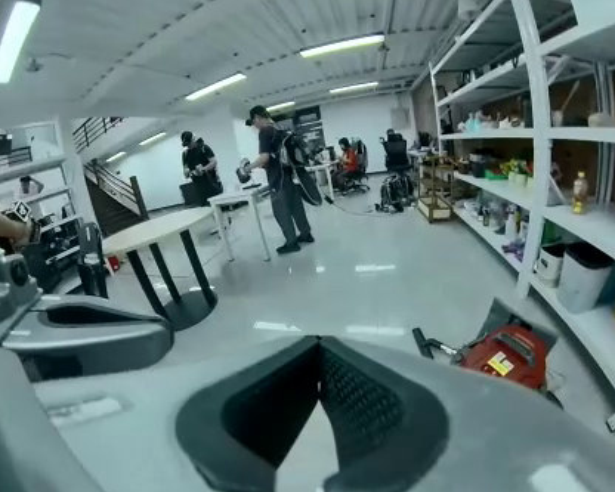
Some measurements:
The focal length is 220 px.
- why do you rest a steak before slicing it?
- Resting lets the juices settle back into the meat so less runs out when you cut it.
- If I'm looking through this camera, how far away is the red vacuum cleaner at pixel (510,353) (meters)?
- 0.45 m.
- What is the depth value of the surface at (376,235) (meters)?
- 2.40 m.
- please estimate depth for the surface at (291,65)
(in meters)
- 3.47 m.
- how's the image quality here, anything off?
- It's brightly lit but a bit soft, with strong wide-angle distortion and a slight green tint.
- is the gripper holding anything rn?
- No, there's nothing visible between the black gripper pads.
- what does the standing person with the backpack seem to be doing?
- Working with a handheld device at a white table
